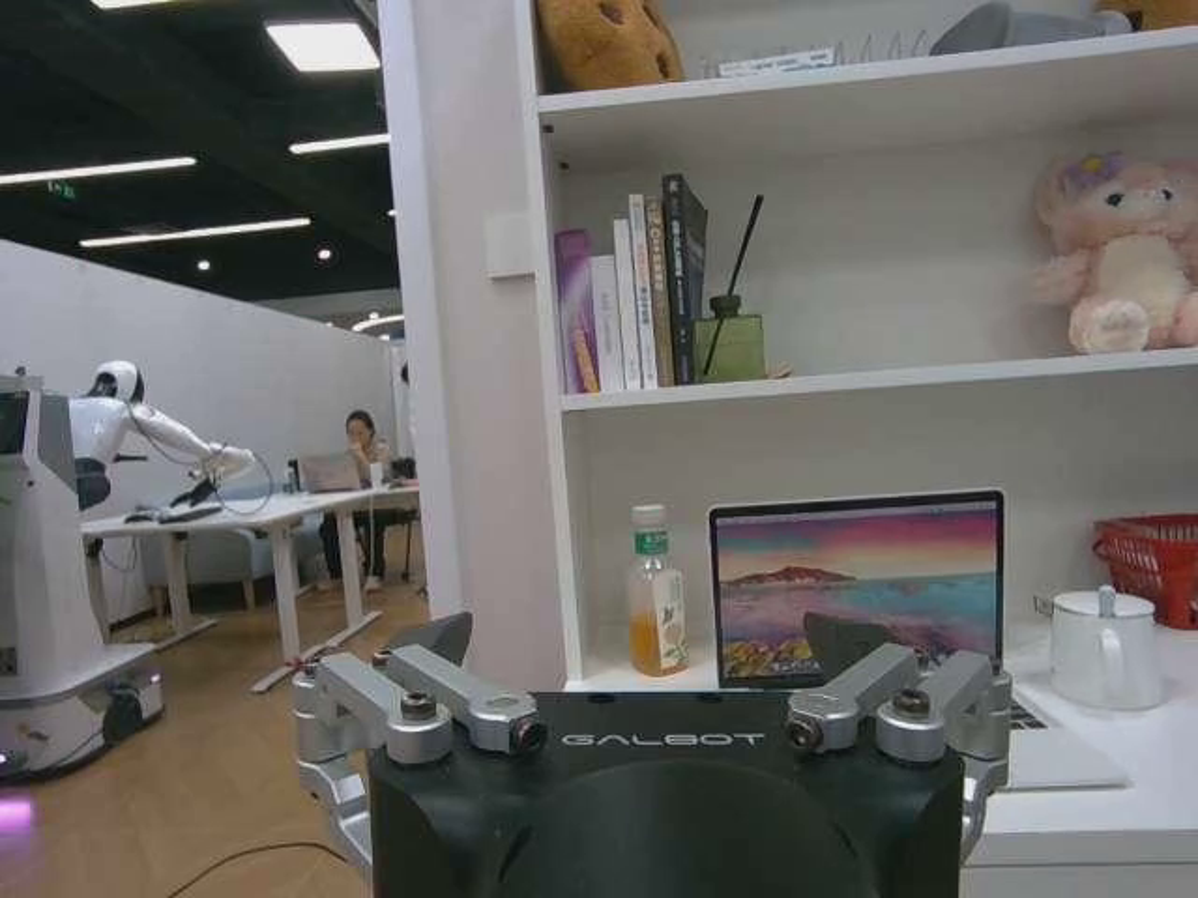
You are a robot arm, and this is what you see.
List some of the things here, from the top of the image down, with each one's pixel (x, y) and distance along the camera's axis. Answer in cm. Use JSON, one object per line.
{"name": "brown plush toy", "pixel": [592, 43], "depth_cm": 84.4}
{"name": "book", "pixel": [637, 202], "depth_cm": 89.7}
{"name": "book", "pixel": [654, 206], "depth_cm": 89.7}
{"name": "book", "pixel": [686, 214], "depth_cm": 90.9}
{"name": "pink teddy bear", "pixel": [1124, 231], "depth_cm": 92.9}
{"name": "book", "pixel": [622, 231], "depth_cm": 90.0}
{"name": "book", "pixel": [571, 247], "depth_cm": 91.4}
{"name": "book", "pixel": [609, 343], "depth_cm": 91.8}
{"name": "green reed diffuser", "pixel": [730, 343], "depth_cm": 96.1}
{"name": "silver laptop", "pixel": [339, 472], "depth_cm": 481.2}
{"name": "white desk", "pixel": [279, 513], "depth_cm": 339.6}
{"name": "red plastic basket", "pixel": [1154, 558], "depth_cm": 91.0}
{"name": "silver laptop", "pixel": [923, 573], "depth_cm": 76.0}
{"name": "orange juice bottle", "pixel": [656, 608], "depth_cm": 87.8}
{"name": "white ceramic kettle", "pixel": [1105, 640], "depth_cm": 69.8}
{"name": "white desk", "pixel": [1148, 829], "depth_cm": 51.7}

